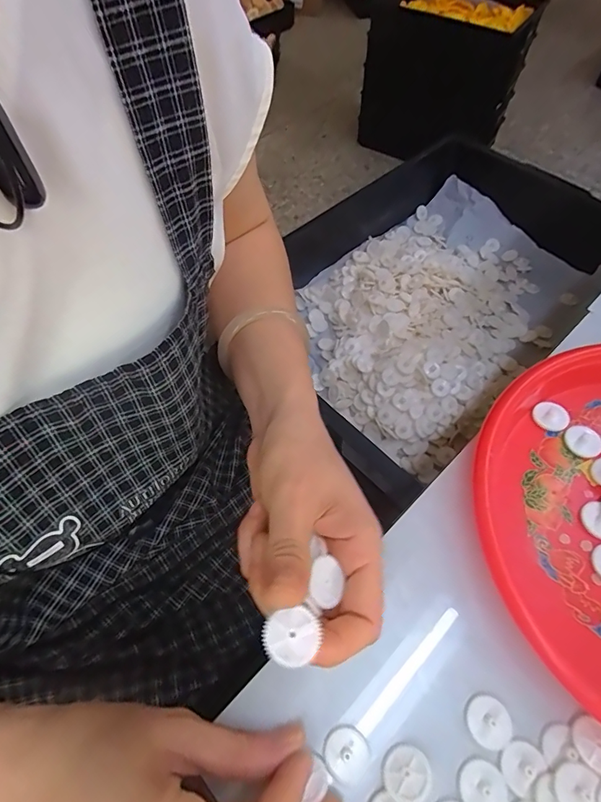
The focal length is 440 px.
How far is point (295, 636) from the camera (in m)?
0.17
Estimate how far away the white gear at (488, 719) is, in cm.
21.3
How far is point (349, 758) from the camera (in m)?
0.21
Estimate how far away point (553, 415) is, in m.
0.29
